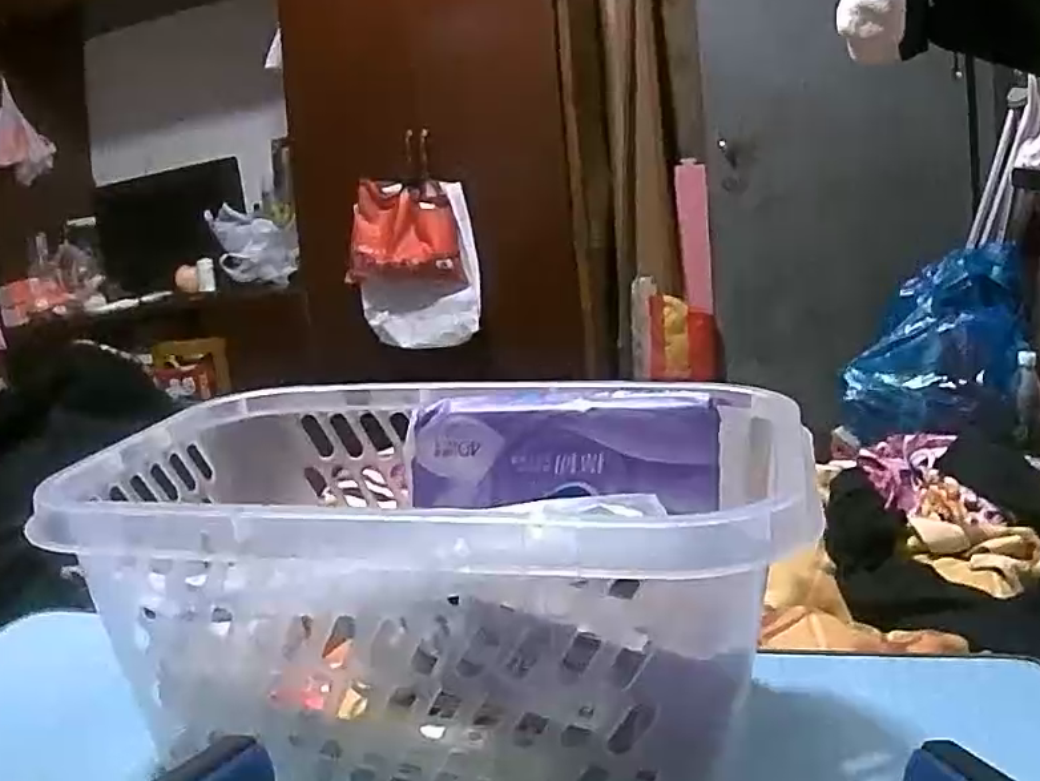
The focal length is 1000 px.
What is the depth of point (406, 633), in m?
0.317
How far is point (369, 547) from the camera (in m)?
0.293
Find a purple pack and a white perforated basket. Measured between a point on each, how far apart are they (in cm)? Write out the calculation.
Purple pack: pixel (524, 443), depth ≈ 35.9 cm
White perforated basket: pixel (273, 587), depth ≈ 31.8 cm
Offset in the image plane ≈ 9.5 cm
Depth offset = 35.9 - 31.8 = 4.1 cm
Straight-line distance = sqrt(offset in the image plane^2 + depth offset^2) = sqrt(9.5^2 + 4.1^2) = 10.3 cm
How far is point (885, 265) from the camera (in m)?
2.594
